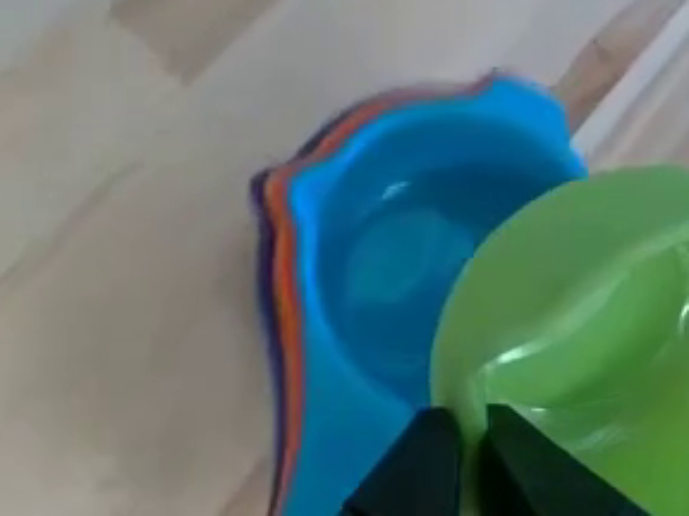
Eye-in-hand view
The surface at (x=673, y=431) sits 13.3 centimeters from the camera.
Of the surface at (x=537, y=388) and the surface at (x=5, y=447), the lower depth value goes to the surface at (x=537, y=388).
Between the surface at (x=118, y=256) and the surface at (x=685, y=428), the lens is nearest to the surface at (x=685, y=428).
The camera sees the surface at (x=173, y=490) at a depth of 20.8 centimeters.
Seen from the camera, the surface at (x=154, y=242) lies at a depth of 21.9 centimeters.
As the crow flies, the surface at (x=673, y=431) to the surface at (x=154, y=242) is 14.5 centimeters.
